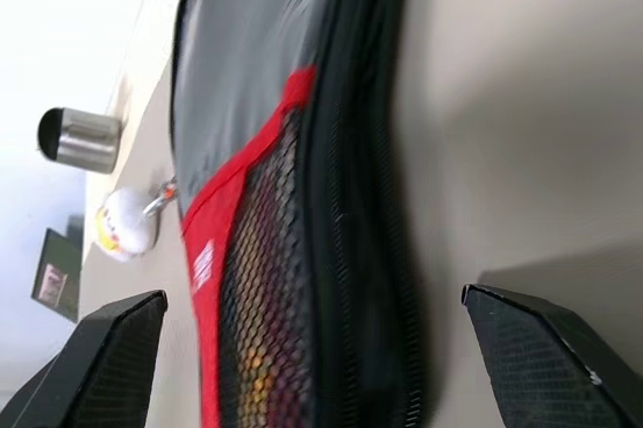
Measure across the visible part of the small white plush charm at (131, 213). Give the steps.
Physical span ≈ 4.2 cm
Edge pixels: (104, 202), (158, 225)
Span in pixels = √((158 − 104)² + (225 − 202)²) = 59 px
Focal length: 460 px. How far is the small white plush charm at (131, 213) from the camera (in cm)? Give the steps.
Depth = focal length × physical span / span in pixels = 460 × 4.2 / 59 = 32.7 cm
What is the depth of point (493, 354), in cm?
8.9
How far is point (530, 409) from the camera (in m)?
0.078
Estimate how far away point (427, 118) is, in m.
0.122
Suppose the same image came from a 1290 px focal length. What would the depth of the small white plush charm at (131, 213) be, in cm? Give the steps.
Depth = focal length × physical span / span in pixels = 1290 × 4.2 / 59 = 91.8 cm
